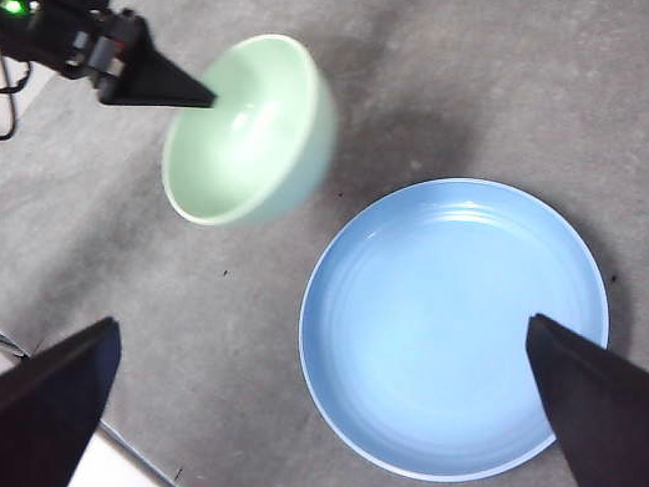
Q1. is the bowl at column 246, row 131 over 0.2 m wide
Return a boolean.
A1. false

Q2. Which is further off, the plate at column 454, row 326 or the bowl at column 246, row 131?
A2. The bowl, I'd say.

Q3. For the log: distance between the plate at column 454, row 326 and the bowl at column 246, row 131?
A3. They're about 0.209 m apart.

